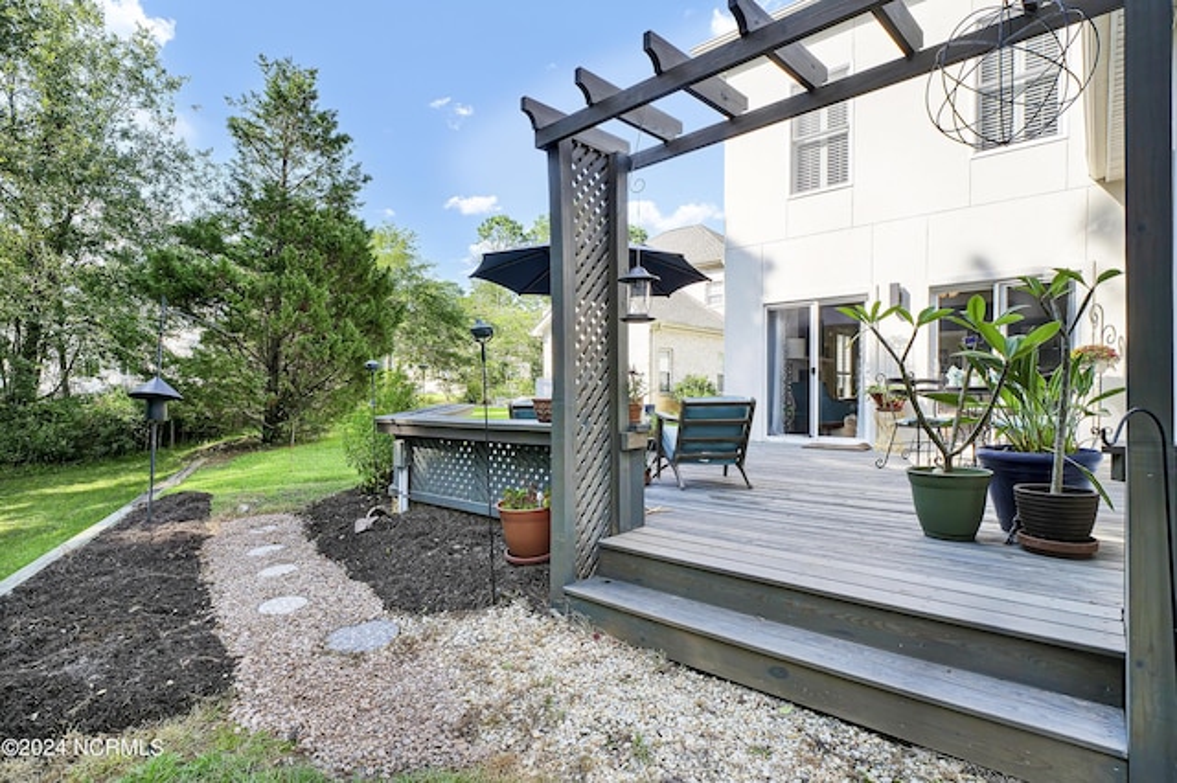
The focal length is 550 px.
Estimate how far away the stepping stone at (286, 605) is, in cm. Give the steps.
Endpoints: (258, 608), (307, 603)
Real size ≈ 31.3 cm
Size in the image = sqrt((307 - 258)^2 + (608 - 603)^2) = 49 px
Depth = focal length * real size / size in the image = 550 * 31.3 / 49 = 351.3 cm
